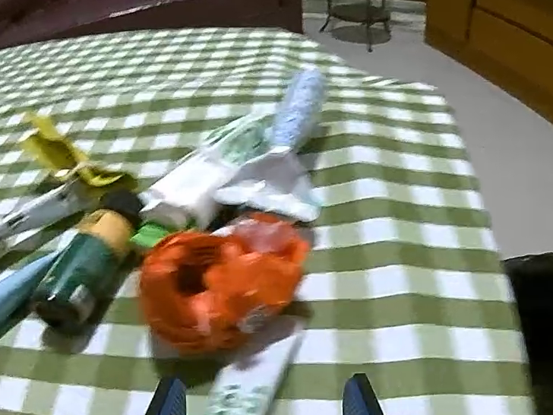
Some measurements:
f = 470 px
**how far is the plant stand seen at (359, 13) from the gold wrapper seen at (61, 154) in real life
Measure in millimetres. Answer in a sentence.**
I'd say 2117 millimeters.

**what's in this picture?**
a table with a checked cloth, holding a crumpled orange plastic item, a small dark bottle, a tube and some other bits and pieces.

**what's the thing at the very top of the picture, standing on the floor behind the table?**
a small dark metal stand or stool

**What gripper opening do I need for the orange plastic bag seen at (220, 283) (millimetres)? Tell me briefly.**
38 millimeters, roughly.

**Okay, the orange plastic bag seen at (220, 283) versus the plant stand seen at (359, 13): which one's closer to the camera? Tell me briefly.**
The orange plastic bag, by the look of it.

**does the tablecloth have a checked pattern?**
yes, it's covered in green and white checks.

